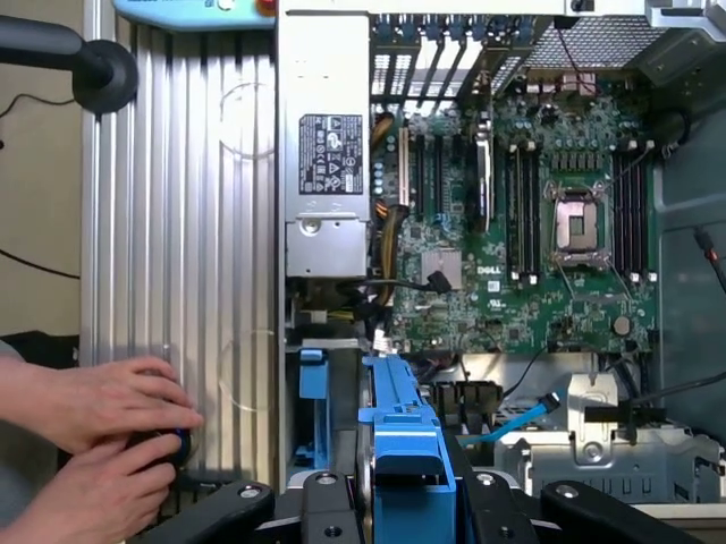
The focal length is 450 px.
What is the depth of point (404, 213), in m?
0.426
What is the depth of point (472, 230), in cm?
45.5
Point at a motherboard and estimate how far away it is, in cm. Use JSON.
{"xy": [533, 214], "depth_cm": 49.8}
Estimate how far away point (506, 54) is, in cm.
40.9
